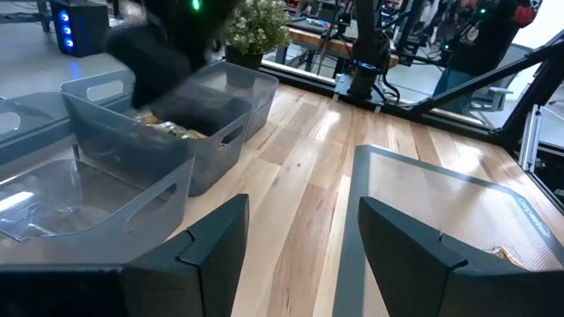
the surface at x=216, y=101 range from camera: 41cm.
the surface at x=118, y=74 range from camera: 39cm.
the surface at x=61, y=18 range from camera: 257cm.
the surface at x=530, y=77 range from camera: 65cm.
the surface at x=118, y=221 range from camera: 19cm.
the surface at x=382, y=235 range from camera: 9cm.
